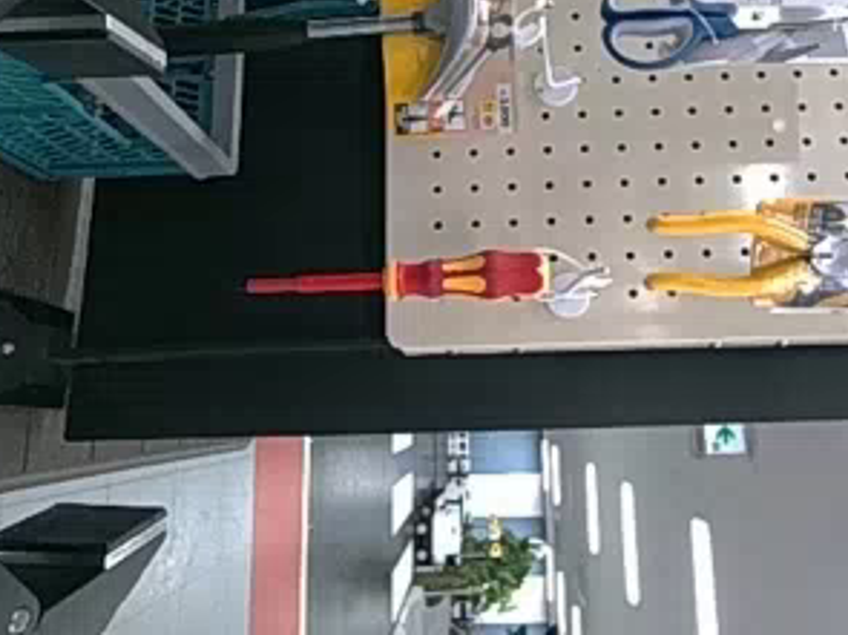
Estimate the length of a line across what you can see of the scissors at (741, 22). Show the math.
Actual size ≈ 15.8 cm
Edge pixels: (605, 22), (843, 22)
Size in pixels = 843 − 605 = 238 px
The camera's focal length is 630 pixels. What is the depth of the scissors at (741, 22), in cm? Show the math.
Depth = focal length × actual size / size in pixels = 630 × 15.8 / 238 = 41.8 cm
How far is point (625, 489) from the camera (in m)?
2.790
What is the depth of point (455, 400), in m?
0.470
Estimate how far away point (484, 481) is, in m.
3.590
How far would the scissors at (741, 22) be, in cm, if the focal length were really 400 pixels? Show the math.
Depth = focal length × actual size / size in pixels = 400 × 15.8 / 238 = 26.6 cm
